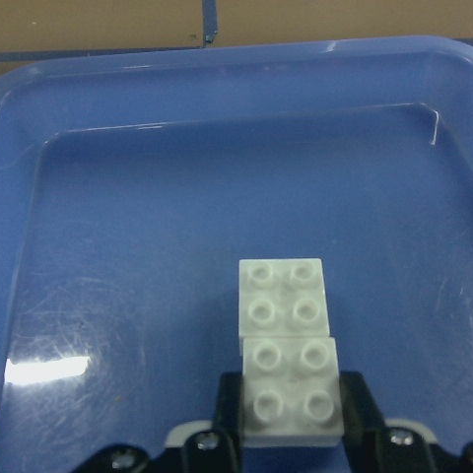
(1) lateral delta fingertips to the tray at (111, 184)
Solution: Close to 8.3 centimeters left.
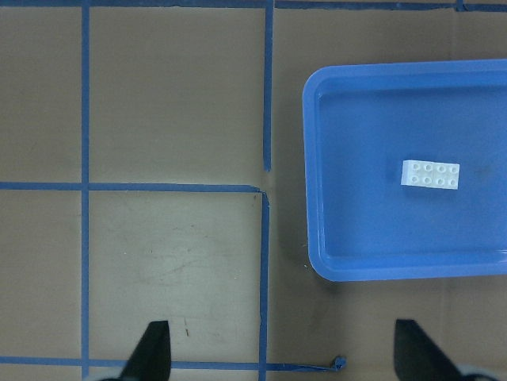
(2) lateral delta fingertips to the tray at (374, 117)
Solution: Close to 14.0 centimeters right.
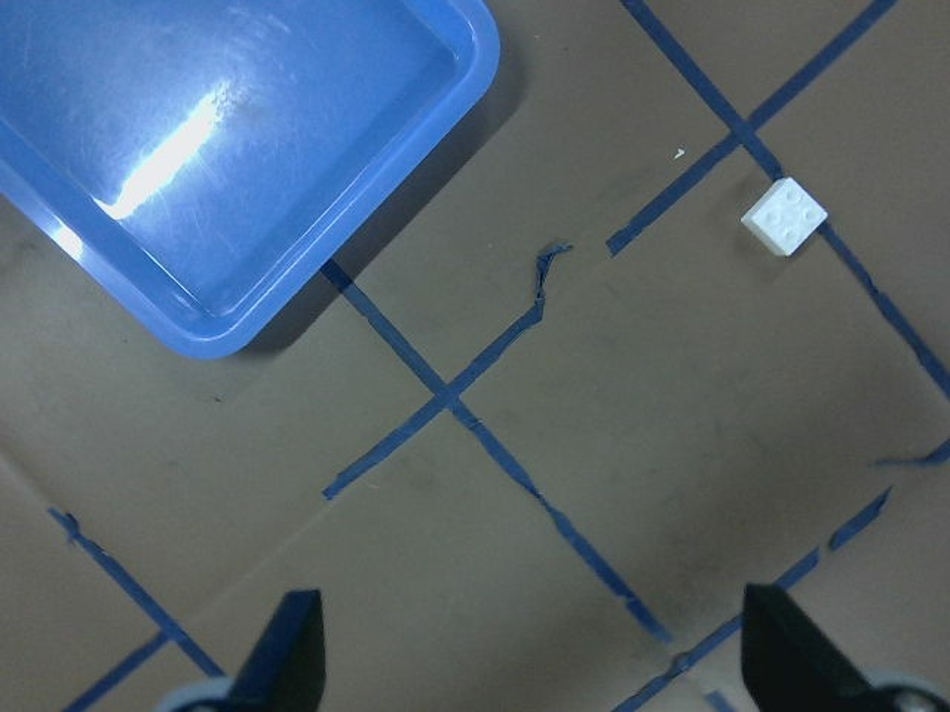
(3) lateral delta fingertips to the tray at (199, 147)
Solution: Close to 18.1 centimeters left.
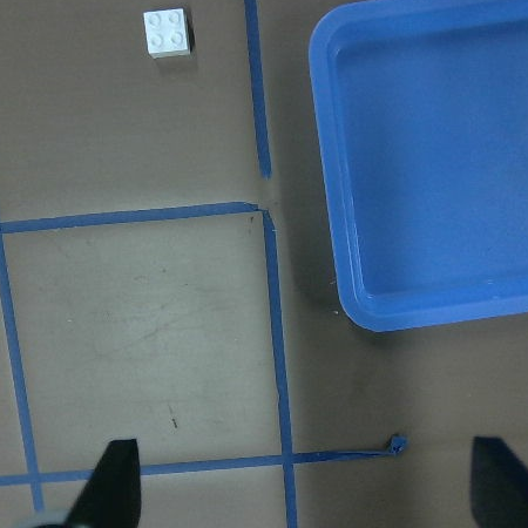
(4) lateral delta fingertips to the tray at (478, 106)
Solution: Close to 16.5 centimeters right.
